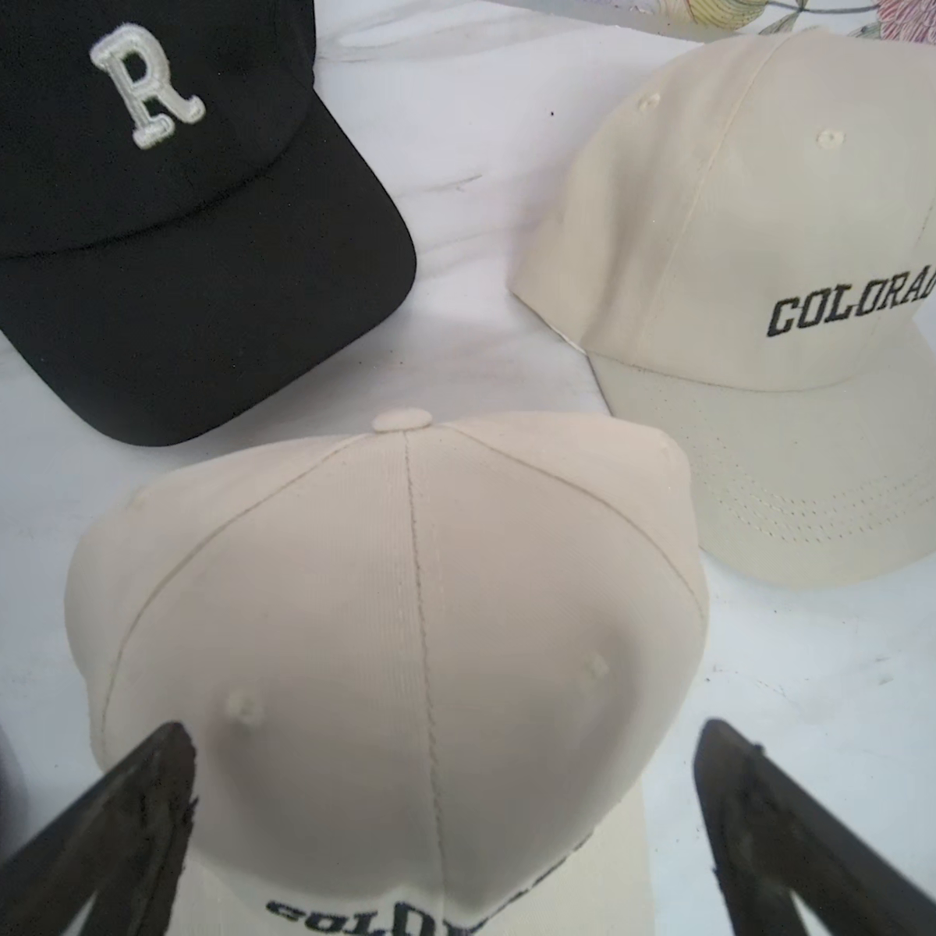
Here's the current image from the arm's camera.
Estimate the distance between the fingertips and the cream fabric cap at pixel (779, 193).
Roughly 19.7 cm
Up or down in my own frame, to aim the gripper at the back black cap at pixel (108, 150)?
Up
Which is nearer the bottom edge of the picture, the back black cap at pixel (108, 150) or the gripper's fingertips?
The gripper's fingertips
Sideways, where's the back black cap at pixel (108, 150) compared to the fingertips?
12.2 cm left
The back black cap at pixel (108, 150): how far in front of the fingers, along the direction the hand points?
Roughly 15.3 cm
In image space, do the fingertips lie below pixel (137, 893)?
No
